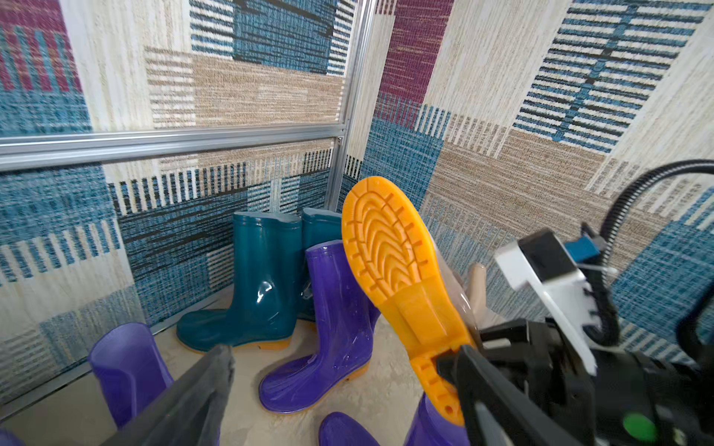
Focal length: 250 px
Across and up/down, how far is the tall purple boot at column 293, row 386 from where the TCP is pointing, in cm? Answer: left by 9.3 / down by 37.5
The slim purple boot at column 432, row 431: left or right of the hand? Answer: right
What is the remaining forward travel for the fingers to reach the tall purple boot at column 293, row 386, in cm? Answer: 21.2
